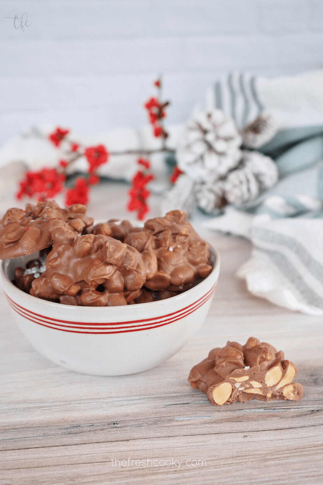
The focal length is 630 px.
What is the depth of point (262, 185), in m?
0.52
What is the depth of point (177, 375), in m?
0.31
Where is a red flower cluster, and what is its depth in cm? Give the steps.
Location: (140, 191)
Edges: (139, 220), (143, 160)
Apparent span = √((143 − 139)² + (220 − 160)²) = 60 px
True span ≈ 5.0 cm
Distance from the camera = focal length × true span ÷ apparent span = 630 × 5.0 ÷ 60 = 52.5 cm
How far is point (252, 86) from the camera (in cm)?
59.3
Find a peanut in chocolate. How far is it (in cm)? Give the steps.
Location: (245, 374)
Edges: (190, 373), (295, 375)
Apparent span = √((295 − 190)² + (375 − 373)²) = 105 px
True span ≈ 4.8 cm
Distance from the camera = focal length × true span ÷ apparent span = 630 × 4.8 ÷ 105 = 28.8 cm
